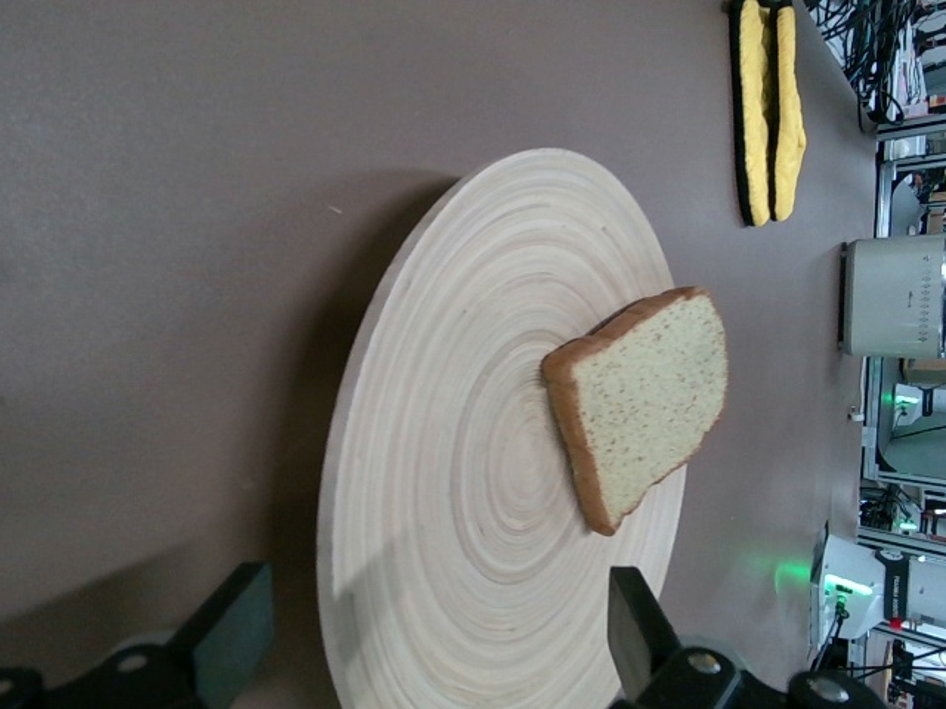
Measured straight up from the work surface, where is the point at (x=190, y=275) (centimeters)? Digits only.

0.0

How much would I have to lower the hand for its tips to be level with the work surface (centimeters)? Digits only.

6.9

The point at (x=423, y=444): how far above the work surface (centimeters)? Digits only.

1.8

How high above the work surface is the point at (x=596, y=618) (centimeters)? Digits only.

2.6

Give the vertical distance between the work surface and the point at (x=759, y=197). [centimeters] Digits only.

1.7

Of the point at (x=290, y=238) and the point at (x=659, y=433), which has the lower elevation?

point at (x=290, y=238)

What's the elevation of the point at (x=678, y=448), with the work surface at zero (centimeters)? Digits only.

4.9

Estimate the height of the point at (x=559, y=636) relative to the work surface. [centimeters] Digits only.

2.1

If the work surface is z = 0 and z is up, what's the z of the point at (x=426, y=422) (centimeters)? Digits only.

1.8

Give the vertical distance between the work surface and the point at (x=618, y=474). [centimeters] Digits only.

3.4

